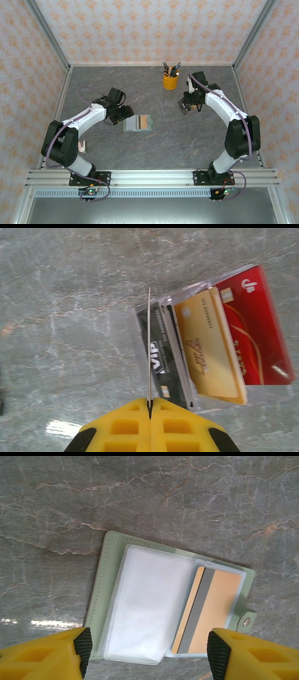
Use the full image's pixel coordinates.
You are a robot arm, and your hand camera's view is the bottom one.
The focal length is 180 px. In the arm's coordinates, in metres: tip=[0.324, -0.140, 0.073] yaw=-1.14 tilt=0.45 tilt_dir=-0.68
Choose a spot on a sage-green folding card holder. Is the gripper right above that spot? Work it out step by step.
Sage-green folding card holder: pixel (110, 563)
Going straight down, the gripper lands at: (120, 594)
Offset right in the image ≈ -0.006 m
Offset up in the image ≈ 0.026 m
Image right, in the arm's axes = (cos(yaw), sin(yaw)) = (cos(-1.14), sin(-1.14)) = (0.418, -0.909)
Image up, in the arm's axes = (-sin(yaw), cos(yaw)) = (0.909, 0.418)
Move = offset right · image right + offset up · image up = -0.006 · (0.418, -0.909) + 0.026 · (0.909, 0.418) = (0.021, 0.016) m
New position = tip + move = (0.324, -0.140) + (0.021, 0.016) = (0.345, -0.124) m
Length of the move = √(0.021² + 0.016²) = 0.026 m
Lined up (within 0.02 m)? 0.026 ≥ 0.02, so no
